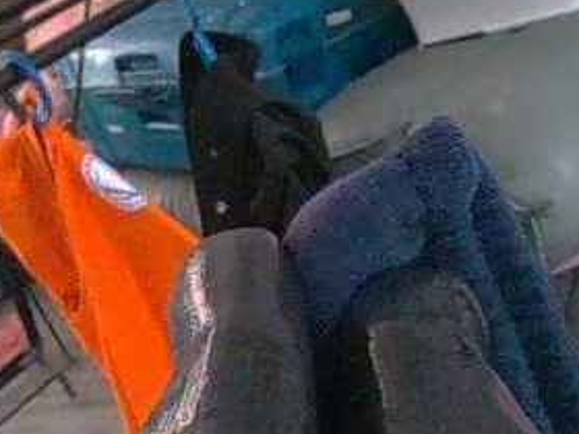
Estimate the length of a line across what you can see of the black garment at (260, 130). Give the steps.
True size ~ 13.3 cm
Edges: (189, 143), (317, 121)
Size in pixels = sqrt((317 - 189)**2 + (143 - 121)**2) = 130 px
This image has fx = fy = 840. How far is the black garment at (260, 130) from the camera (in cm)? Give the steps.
Depth = focal length * true size / size in pixels = 840 * 13.3 / 130 = 85.9 cm
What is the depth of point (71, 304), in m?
0.828
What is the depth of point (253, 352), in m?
0.071
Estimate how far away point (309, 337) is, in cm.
7.8
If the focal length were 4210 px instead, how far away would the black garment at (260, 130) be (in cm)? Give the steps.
Depth = focal length * true size / size in pixels = 4210 * 13.3 / 130 = 430.7 cm
